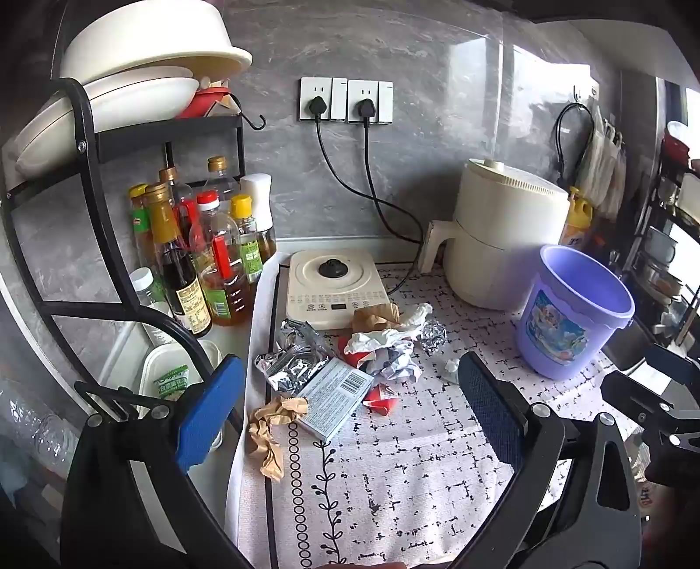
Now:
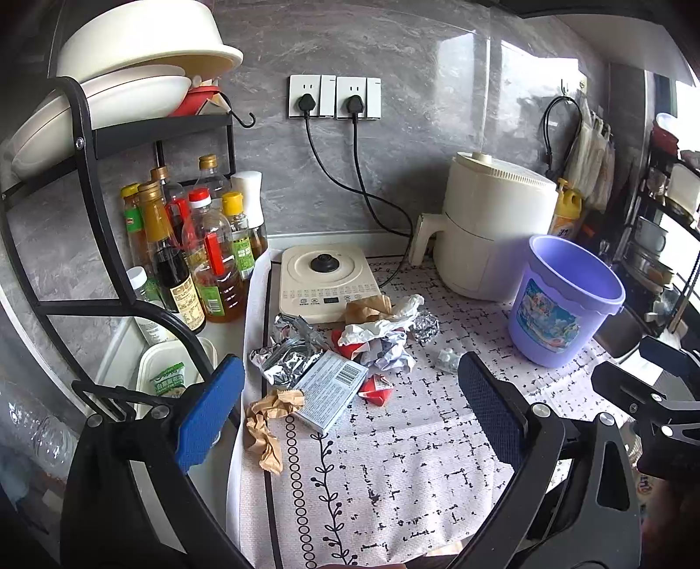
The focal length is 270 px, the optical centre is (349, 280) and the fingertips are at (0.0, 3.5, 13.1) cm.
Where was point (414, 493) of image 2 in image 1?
[414, 504]
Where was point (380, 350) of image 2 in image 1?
[387, 359]
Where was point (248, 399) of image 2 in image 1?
[252, 405]
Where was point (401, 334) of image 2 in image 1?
[408, 343]
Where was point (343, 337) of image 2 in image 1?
[349, 345]
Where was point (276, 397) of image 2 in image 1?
[280, 404]
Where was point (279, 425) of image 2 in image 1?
[282, 431]
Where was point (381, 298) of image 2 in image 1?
[389, 306]
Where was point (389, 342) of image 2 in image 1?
[395, 352]
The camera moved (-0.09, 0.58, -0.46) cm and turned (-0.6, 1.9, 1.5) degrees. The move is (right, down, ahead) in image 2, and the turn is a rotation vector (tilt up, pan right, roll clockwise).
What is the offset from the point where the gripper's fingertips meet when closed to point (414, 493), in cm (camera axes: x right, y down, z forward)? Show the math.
Match in image 1: (414, 504)
Lens distortion: too large to triangulate
Estimated depth: about 21.5 cm
Right of the camera: about 6.9 cm
Down from the camera: about 22.7 cm
From the fingertips = (right, down, depth) - fingertips = (6.9, 22.7, 21.5) - (0.0, 3.5, 13.1) = (6.9, 19.2, 8.4) cm
If I closed now, would that point be between the fingertips? no
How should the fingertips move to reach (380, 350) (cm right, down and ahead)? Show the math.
Match in image 1: (387, 359)
Lens distortion: small
Corrected for the turn = (387, 359) rotated by (0.6, -1.9, -1.5) degrees = (380, 355)
Disparity in y = 355 - 350 = 5 px, too small to triangulate
Estimated depth: about 33.8 cm
Right of the camera: about 4.1 cm
Down from the camera: about 9.0 cm
From the fingertips = (right, down, depth) - fingertips = (4.1, 9.0, 33.8) - (0.0, 3.5, 13.1) = (4.1, 5.5, 20.7) cm
If I closed now, would that point be between the fingertips? no
